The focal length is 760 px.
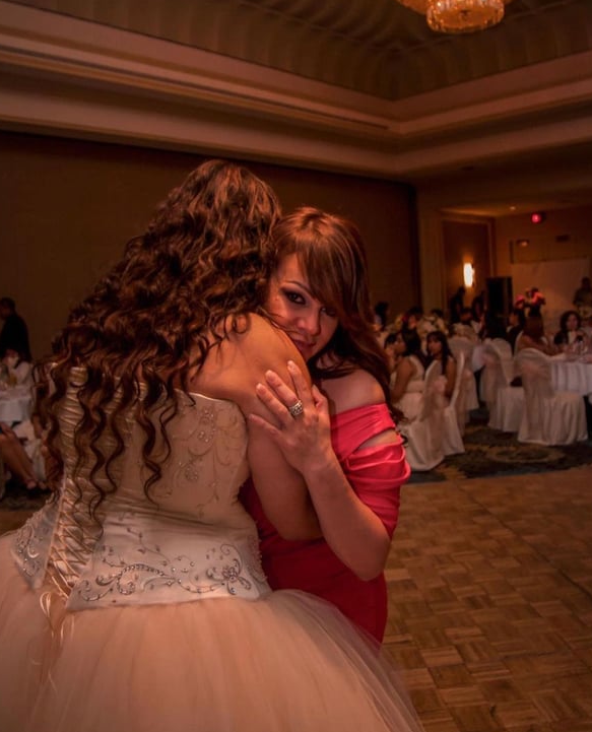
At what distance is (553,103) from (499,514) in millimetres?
7029

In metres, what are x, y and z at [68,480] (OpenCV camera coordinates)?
(-0.39, 0.20, 1.31)

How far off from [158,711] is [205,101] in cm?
841

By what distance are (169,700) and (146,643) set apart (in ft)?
0.29

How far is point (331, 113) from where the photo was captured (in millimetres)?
10112

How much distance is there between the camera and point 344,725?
1.11 m

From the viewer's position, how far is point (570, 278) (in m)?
16.8

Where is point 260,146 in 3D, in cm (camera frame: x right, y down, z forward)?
(-45, -279, 969)

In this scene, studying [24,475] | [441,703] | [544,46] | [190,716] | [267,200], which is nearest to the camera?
[190,716]

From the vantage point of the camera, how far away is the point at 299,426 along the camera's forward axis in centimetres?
114

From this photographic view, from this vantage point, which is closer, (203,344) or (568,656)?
(203,344)

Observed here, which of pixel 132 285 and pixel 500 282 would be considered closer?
pixel 132 285

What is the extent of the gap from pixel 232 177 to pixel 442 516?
12.1 feet

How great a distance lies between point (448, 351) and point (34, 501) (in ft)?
11.1

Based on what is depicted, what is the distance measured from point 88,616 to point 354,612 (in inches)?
20.0

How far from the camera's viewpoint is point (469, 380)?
7040 millimetres

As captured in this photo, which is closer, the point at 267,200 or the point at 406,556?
the point at 267,200

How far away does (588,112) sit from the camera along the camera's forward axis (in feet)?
32.3

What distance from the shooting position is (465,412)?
694 centimetres

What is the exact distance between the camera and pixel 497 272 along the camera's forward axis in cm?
1736

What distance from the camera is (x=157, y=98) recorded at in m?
8.47

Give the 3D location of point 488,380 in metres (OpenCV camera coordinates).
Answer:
(1.91, 0.14, 7.51)

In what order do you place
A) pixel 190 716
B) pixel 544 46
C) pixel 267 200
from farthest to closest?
pixel 544 46 → pixel 267 200 → pixel 190 716
